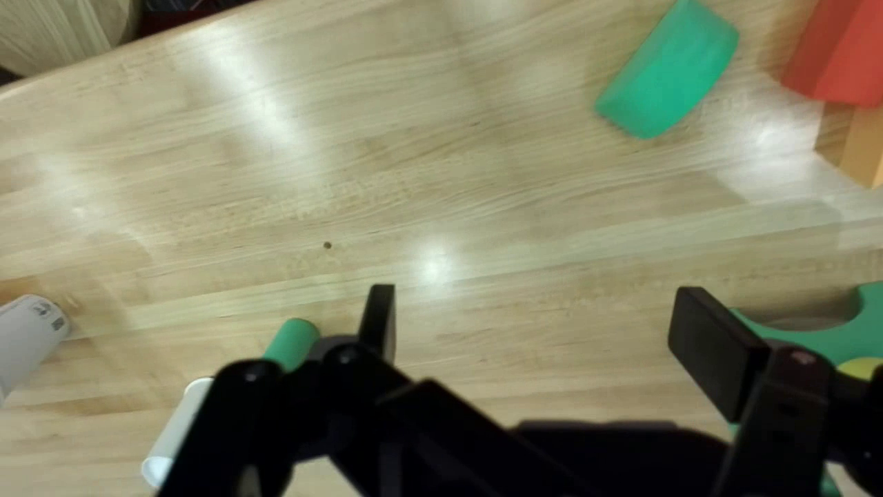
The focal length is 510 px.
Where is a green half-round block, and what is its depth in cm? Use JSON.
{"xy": [666, 78], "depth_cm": 27.6}
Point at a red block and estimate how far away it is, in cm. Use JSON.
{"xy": [835, 66], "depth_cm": 26.5}
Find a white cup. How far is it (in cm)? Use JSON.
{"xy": [35, 325], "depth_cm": 48.0}
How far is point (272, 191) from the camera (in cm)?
40.7
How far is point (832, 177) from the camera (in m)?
0.332
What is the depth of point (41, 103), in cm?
39.8
